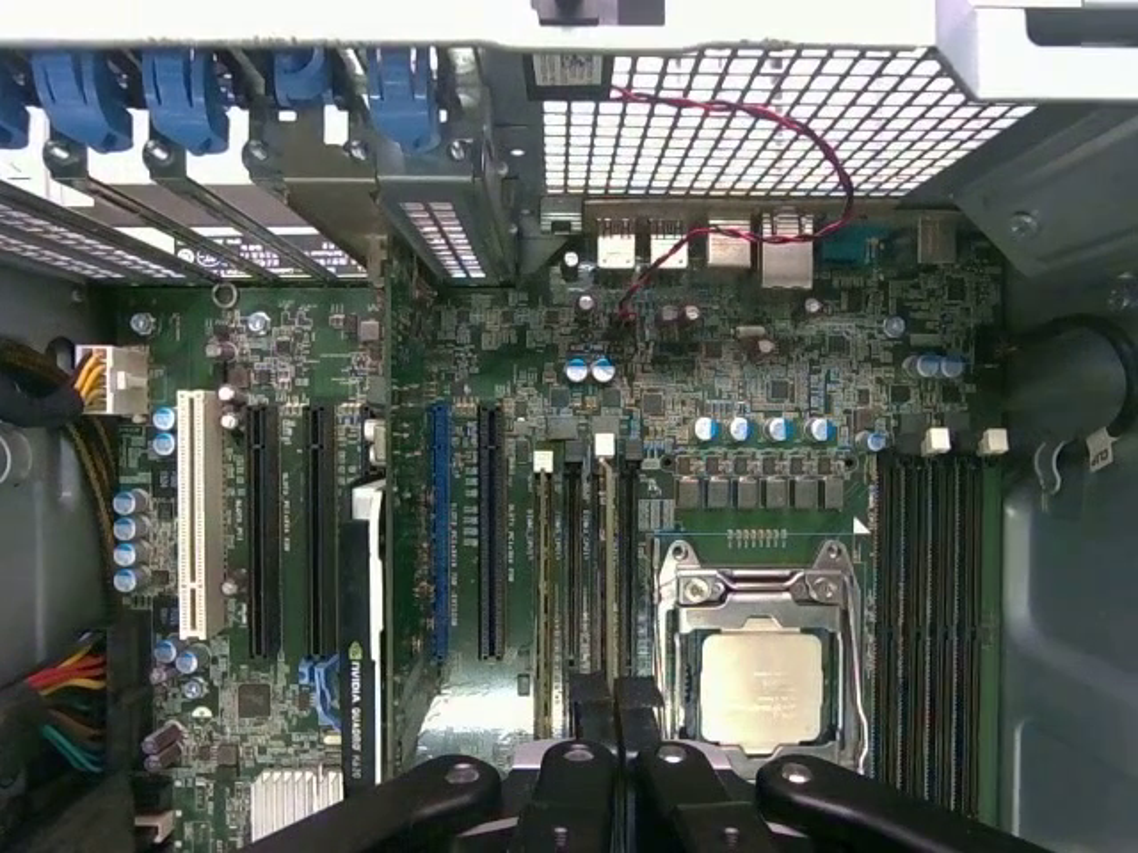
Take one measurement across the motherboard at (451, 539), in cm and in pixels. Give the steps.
Real span: about 31.4 cm
Opposite edges: (116, 555), (996, 514)
Span in pixels = sqrt((996 - 116)^2 + (555 - 514)^2) = 881 px
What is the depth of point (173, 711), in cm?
25.3
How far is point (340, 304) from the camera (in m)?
0.252
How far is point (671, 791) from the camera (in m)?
0.103
